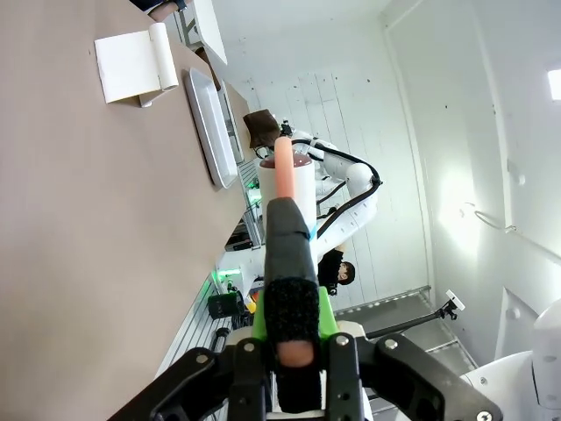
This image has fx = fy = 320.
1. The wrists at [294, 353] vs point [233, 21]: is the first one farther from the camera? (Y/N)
N
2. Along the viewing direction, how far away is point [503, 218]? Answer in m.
Roughly 2.257 metres from the viewpoint.
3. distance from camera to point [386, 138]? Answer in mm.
Roughly 4094 millimetres.
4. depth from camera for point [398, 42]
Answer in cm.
Its depth is about 337.5 centimetres.
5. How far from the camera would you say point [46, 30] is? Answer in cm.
Depth: 23.3 centimetres.
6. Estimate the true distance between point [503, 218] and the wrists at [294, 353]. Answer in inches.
Roughly 111.5 inches.
